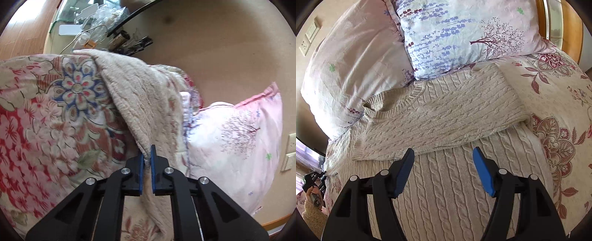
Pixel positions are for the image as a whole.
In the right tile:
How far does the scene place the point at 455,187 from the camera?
12.9cm

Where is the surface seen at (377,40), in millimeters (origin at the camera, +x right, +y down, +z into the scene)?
(-160, -193, 192)

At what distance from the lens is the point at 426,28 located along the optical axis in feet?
0.602

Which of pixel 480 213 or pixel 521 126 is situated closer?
pixel 480 213

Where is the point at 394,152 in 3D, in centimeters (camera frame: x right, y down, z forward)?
(-9.1, 6.0, 19.2)

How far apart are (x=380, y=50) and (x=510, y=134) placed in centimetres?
31.8

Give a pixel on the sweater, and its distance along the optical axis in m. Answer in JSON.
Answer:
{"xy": [444, 118], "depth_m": 0.193}

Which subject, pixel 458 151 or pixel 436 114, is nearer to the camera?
pixel 458 151

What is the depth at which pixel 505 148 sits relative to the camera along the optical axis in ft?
0.431

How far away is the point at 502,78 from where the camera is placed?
18.0 centimetres

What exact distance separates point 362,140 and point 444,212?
260 millimetres

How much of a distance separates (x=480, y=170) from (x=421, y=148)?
113 millimetres

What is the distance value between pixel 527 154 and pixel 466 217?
111 mm

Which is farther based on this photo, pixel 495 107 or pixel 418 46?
pixel 418 46

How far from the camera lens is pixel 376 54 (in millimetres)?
210

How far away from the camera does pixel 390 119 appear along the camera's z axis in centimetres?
24.6

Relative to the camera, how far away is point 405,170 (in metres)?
0.085

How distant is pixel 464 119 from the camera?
178 millimetres
